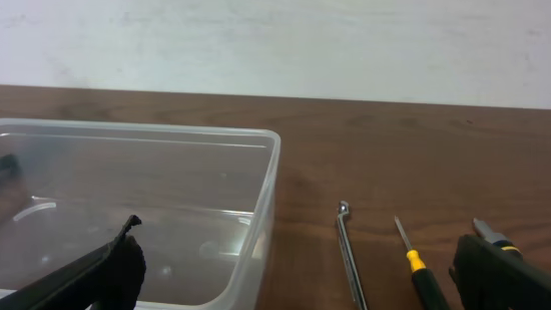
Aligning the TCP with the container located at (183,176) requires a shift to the left.
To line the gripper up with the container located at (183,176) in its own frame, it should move 0.120 metres left and 0.104 metres down.
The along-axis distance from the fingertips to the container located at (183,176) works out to 0.227 metres.
